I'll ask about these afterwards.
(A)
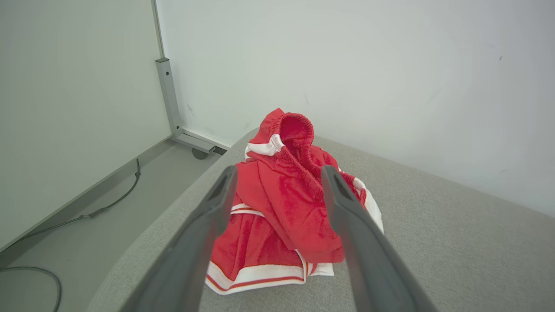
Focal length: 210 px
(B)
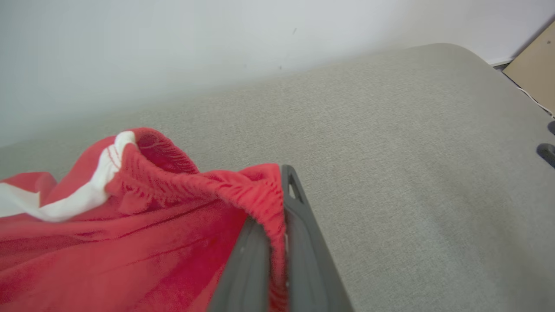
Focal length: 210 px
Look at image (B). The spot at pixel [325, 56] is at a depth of 21.7 in.
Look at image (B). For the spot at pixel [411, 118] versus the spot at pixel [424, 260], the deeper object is the spot at pixel [411, 118].
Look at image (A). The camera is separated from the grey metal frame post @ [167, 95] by 29.9 in.
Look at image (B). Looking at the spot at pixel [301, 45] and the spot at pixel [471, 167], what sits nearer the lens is the spot at pixel [471, 167].
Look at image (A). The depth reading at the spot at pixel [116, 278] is 9.0 in.
